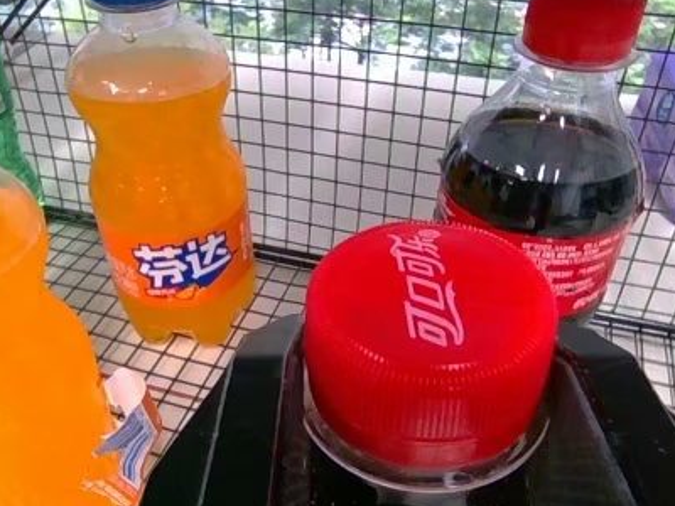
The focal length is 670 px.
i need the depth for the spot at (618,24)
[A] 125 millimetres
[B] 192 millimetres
[B]

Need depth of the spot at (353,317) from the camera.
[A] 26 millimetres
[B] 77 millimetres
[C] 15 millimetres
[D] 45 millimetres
[B]

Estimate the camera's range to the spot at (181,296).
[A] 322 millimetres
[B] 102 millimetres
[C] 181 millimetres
[A]

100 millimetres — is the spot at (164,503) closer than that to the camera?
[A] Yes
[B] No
[A]

